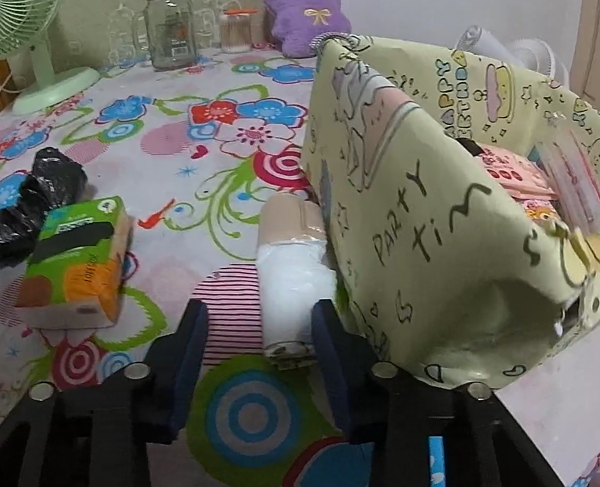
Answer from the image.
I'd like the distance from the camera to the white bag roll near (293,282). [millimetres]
137 millimetres
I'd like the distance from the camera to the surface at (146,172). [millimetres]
221 millimetres
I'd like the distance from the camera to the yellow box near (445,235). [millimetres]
61 millimetres
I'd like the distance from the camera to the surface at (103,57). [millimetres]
469 millimetres
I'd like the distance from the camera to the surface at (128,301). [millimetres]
143 millimetres
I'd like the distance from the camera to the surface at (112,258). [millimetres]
136 millimetres
